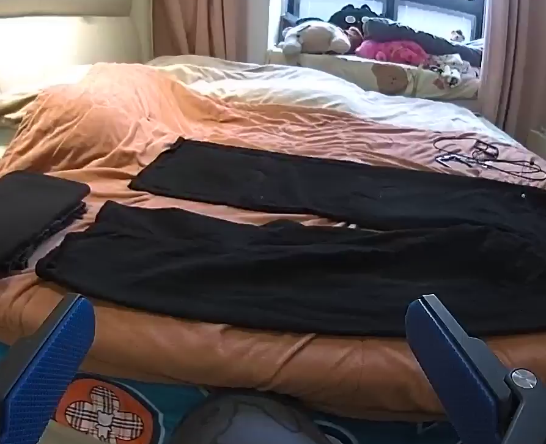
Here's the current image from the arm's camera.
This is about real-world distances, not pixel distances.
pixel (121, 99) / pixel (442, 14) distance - 2.508 m
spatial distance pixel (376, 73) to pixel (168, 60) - 1.050 m
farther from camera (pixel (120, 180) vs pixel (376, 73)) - pixel (376, 73)
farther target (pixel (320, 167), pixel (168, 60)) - pixel (168, 60)
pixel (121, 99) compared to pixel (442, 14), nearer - pixel (121, 99)
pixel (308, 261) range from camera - 0.493 m
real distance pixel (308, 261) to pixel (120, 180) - 0.447 m
